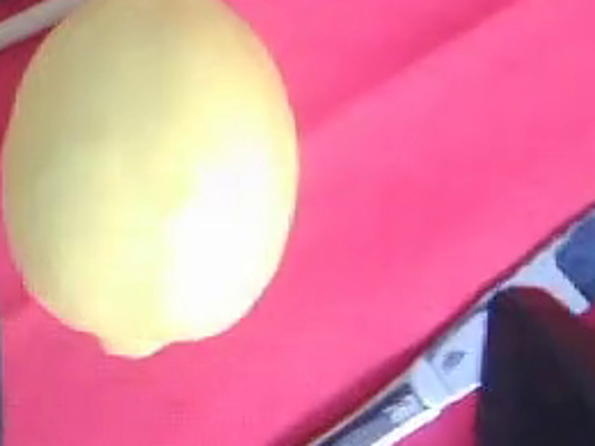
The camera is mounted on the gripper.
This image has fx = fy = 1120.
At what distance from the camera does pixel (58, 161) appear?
197 millimeters
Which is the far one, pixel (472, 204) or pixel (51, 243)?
Pixel (472, 204)
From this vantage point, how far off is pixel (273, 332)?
251 millimeters
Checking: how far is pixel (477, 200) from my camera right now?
251 millimeters
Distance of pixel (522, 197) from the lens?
251 millimeters
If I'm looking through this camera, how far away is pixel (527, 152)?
250 millimeters
